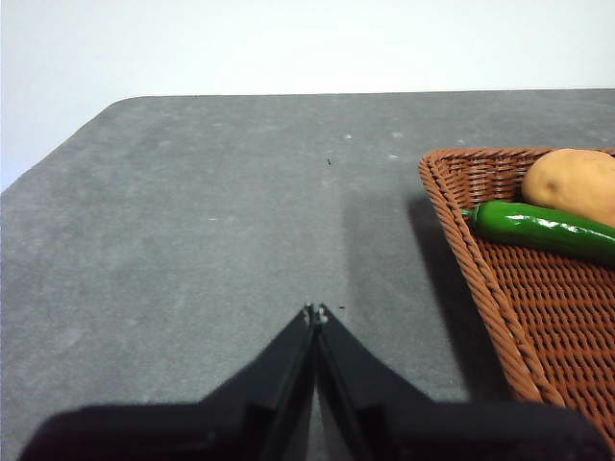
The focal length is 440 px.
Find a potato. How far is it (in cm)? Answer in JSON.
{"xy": [569, 180], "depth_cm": 32.9}
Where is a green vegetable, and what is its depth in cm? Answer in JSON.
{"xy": [522, 225], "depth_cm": 33.5}
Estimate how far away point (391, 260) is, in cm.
35.4
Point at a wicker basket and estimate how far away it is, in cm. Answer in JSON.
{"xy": [545, 304], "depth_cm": 29.4}
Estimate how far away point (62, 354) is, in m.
0.274
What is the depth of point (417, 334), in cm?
28.6
